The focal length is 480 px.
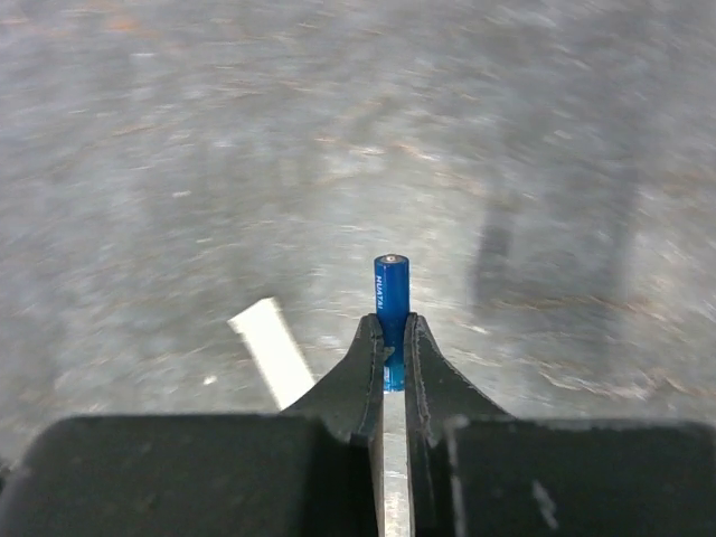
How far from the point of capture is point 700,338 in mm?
151

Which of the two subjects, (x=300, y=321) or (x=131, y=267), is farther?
(x=131, y=267)

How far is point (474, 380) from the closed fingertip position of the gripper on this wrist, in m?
0.062

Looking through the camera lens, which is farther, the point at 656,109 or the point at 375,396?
the point at 656,109

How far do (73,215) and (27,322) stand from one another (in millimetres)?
90

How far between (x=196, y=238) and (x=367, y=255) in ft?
0.313

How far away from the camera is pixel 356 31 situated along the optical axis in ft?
0.630

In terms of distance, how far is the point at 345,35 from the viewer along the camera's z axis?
7.66 inches

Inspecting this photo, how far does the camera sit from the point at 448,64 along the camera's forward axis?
0.177 metres

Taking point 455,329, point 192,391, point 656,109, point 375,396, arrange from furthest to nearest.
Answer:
point 192,391 → point 455,329 → point 656,109 → point 375,396

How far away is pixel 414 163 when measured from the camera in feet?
0.621

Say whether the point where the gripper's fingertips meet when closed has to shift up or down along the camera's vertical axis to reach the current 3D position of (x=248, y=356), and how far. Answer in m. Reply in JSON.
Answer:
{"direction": "down", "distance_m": 0.026}

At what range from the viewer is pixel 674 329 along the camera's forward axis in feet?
0.508

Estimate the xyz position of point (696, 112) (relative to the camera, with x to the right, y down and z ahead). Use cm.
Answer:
(10.7, -4.9, 14.3)

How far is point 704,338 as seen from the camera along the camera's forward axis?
151 mm

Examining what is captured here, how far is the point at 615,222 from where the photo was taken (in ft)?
0.520

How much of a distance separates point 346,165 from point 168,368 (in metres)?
0.156

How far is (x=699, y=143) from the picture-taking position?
0.143 m

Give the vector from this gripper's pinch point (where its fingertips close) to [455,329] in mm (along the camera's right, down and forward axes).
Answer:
(27, 7, 43)

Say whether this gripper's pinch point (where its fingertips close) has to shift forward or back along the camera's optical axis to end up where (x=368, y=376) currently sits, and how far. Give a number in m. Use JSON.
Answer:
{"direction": "back", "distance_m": 0.054}

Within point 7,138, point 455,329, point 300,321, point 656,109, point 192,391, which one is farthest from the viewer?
point 7,138

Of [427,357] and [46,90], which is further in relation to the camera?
[46,90]

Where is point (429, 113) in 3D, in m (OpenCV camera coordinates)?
(0.028, -0.059, 0.183)

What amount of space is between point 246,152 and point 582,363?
169 millimetres

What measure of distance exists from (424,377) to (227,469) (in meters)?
0.065

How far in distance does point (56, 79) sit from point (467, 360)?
0.870ft

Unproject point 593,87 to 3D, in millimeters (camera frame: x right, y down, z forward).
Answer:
(79, -61, 155)
